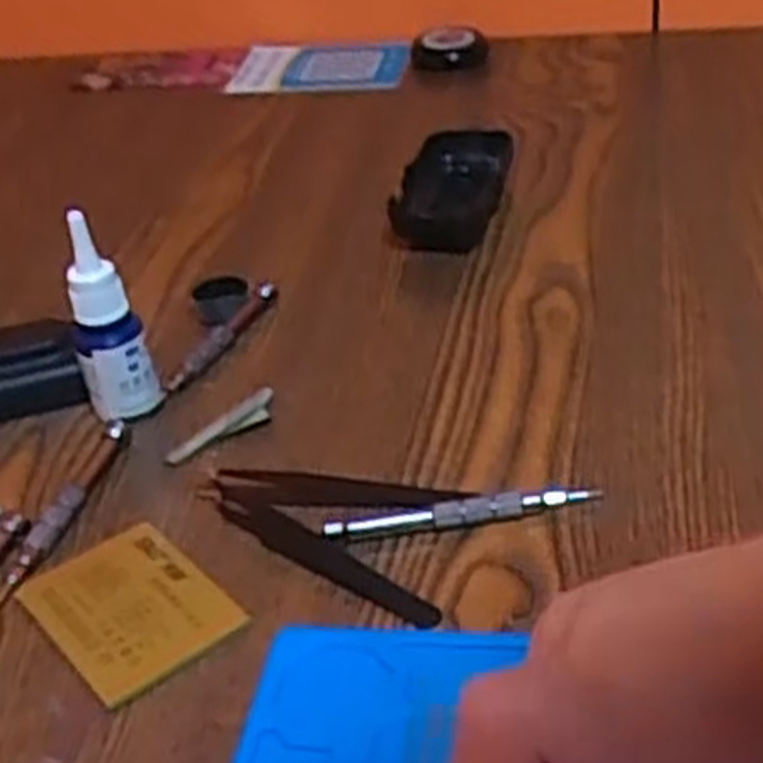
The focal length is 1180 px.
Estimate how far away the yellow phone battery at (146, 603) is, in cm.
41.7
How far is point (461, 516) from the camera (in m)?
0.438
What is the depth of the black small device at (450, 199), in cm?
66.0
